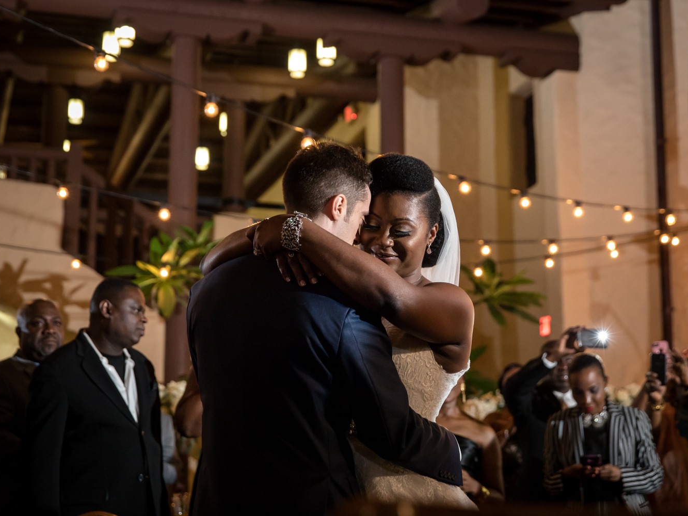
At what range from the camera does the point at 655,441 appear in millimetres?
5946

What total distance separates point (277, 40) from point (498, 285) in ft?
15.3

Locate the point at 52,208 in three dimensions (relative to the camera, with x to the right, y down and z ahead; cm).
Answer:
(-319, -54, 939)

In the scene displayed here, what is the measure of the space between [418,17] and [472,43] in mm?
703

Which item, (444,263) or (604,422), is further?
(604,422)

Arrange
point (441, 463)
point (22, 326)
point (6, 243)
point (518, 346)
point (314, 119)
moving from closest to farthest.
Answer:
1. point (441, 463)
2. point (22, 326)
3. point (6, 243)
4. point (518, 346)
5. point (314, 119)

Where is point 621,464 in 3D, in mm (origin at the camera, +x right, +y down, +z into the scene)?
(1502, 1116, 4628)

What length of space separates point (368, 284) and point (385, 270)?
0.06m

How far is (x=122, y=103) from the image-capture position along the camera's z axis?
1576cm

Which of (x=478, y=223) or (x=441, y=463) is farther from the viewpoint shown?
(x=478, y=223)

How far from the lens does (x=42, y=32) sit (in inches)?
455

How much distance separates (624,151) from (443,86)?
2708 mm

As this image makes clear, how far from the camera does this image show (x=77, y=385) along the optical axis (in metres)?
3.84

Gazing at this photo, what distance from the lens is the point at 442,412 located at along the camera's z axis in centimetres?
445

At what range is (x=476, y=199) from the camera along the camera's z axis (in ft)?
38.1

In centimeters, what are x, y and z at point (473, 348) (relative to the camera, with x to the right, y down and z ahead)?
(159, 111, 1053)

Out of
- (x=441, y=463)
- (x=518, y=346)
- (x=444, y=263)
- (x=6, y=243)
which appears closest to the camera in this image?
(x=441, y=463)

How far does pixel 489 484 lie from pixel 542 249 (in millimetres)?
7045

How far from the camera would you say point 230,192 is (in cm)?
1213

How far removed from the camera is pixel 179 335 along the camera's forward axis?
910 cm

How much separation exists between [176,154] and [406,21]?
10.0ft

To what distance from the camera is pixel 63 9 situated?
8.93m

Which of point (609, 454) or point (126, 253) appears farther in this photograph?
point (126, 253)
